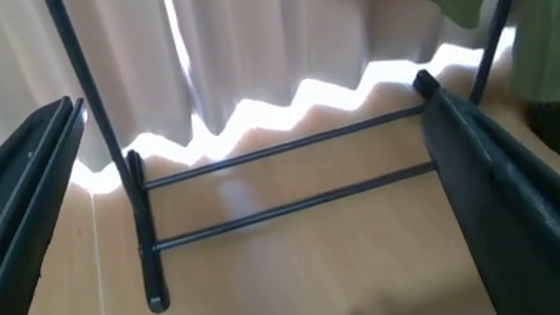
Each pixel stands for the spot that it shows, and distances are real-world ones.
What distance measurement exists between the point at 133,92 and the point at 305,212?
45.0cm

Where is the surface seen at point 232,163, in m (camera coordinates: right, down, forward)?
(-0.112, 0.015, 1.045)

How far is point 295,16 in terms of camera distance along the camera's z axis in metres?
0.953

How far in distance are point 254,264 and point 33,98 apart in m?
0.566

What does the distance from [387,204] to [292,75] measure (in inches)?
13.42

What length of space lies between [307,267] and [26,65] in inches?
26.04

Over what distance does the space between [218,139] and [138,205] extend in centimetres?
26.1

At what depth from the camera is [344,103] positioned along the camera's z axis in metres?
1.141

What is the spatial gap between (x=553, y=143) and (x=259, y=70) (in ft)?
2.040

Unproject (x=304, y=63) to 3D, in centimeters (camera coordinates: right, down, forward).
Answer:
(4.9, -21.5, 107.3)

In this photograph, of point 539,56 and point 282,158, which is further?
point 282,158

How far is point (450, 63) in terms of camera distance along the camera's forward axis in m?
1.178

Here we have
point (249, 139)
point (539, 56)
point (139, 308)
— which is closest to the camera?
point (539, 56)

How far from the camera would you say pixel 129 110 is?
1021 mm

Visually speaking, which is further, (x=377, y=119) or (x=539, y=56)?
(x=377, y=119)

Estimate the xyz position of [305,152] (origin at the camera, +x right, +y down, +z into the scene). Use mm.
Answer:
(51, -12, 1065)

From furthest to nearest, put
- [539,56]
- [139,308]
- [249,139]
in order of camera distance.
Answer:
[249,139] → [139,308] → [539,56]

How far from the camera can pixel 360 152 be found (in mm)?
1061

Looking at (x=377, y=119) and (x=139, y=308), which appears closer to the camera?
(x=139, y=308)

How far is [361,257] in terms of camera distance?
907 mm

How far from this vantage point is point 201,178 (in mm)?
1027

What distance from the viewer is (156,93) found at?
3.200 ft

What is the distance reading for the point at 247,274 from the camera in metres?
0.883
